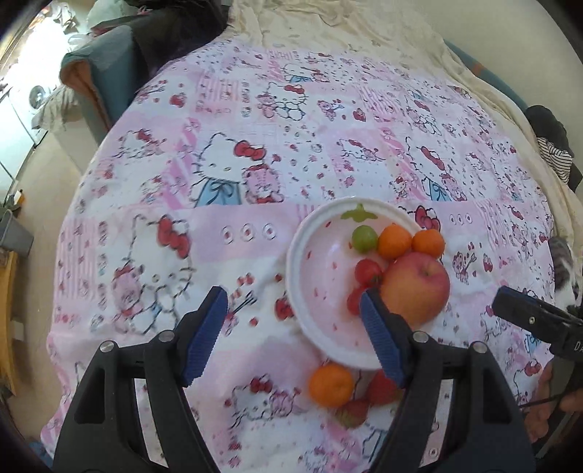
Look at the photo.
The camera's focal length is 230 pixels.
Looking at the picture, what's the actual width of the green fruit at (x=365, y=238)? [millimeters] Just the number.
31
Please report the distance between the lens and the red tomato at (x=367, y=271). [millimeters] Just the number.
220
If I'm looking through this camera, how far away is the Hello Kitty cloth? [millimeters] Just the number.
303
